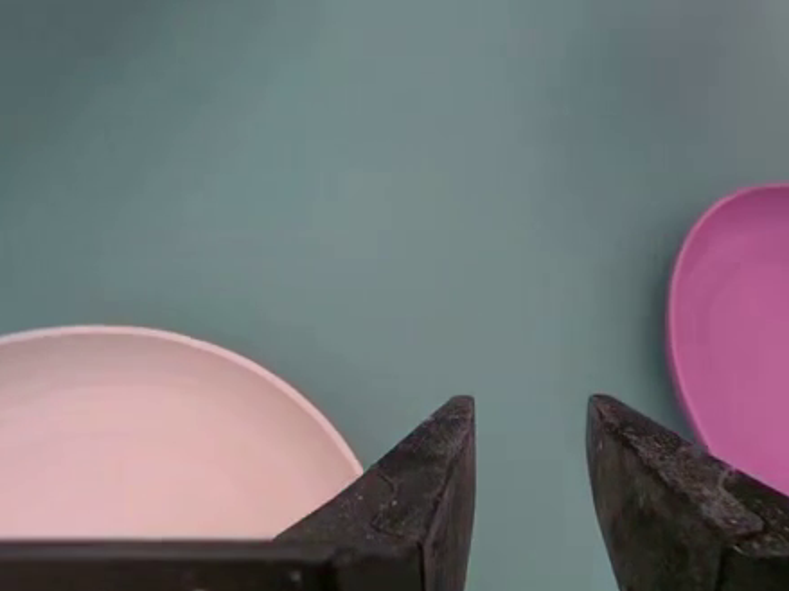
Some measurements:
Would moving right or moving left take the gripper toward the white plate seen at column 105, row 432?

left

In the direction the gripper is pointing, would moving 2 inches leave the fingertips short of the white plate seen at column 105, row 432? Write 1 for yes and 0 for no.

1

